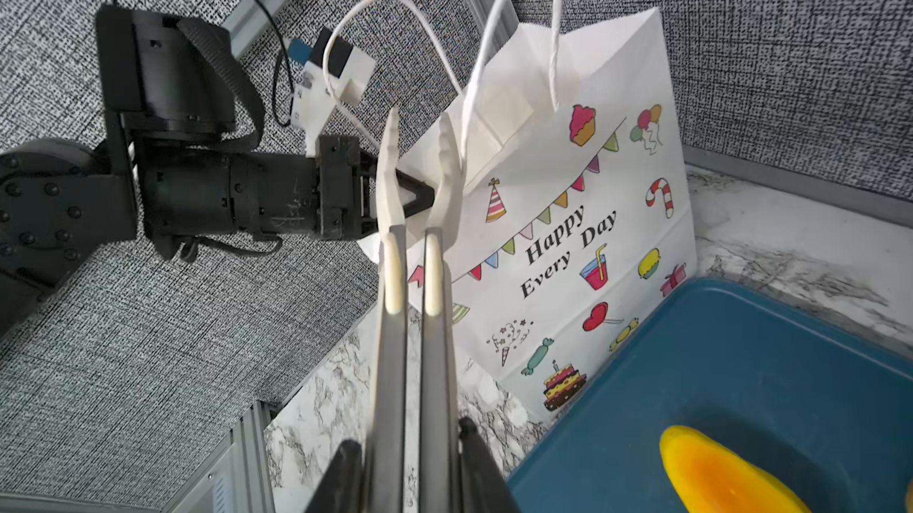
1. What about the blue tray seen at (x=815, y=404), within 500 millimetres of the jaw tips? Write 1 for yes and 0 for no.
1
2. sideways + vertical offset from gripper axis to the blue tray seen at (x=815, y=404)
right 309 millimetres and down 126 millimetres
